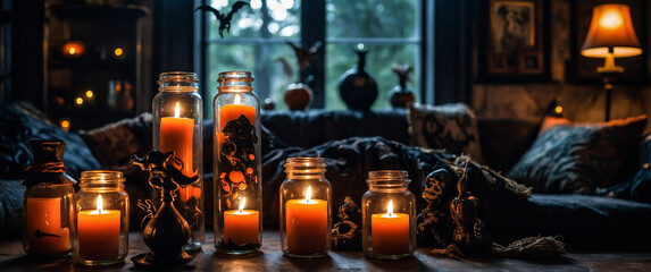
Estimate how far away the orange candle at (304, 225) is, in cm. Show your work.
Opposite edges: (308, 186), (309, 257)
True size ≈ 15.4 cm
Size in the image = sqrt((309 - 308)^2 + (257 - 186)^2) = 71 px
Focal length ≈ 500 px
Distance = focal length * true size / size in the image = 500 * 15.4 / 71 = 108.5 cm
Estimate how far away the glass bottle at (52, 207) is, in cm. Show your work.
Opposite edges: (50, 141), (48, 258)
True size ≈ 25.3 cm
Size in the image = sqrt((50 - 48)^2 + (258 - 141)^2) = 117 px
Distance = focal length * true size / size in the image = 500 * 25.3 / 117 = 108.1 cm
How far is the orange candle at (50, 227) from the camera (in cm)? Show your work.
Opposite edges: (47, 197), (47, 257)
True size ≈ 12.9 cm
Size in the image = 257 - 197 = 60 px
Distance = focal length * true size / size in the image = 500 * 12.9 / 60 = 107.5 cm
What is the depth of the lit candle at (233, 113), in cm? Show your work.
Opposite edges: (217, 94), (217, 137)
True size ≈ 9.5 cm
Size in the image = 137 - 94 = 43 px
Distance = focal length * true size / size in the image = 500 * 9.5 / 43 = 110.5 cm
